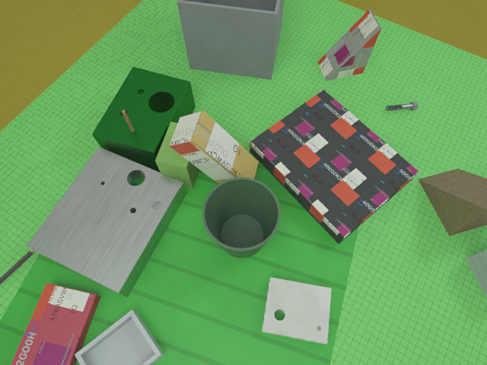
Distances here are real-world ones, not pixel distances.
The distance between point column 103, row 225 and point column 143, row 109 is 6.4 inches.
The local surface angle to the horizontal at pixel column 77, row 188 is 0°.
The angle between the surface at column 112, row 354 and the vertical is 90°.
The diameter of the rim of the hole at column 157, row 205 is 0.5 inches.
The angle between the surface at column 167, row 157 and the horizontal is 0°.
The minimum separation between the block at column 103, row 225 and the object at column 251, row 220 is 2.3 inches.
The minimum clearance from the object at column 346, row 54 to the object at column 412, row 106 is 3.0 inches.
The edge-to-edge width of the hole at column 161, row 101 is 1.4 inches.
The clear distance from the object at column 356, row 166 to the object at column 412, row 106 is 2.5 inches.
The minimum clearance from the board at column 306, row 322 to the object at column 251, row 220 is 1.3 inches.
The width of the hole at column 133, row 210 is 0.3 inches.
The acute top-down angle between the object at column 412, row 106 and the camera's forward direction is 84°.
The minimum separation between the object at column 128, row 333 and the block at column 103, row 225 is 0.8 inches.
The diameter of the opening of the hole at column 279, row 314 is 0.5 inches.
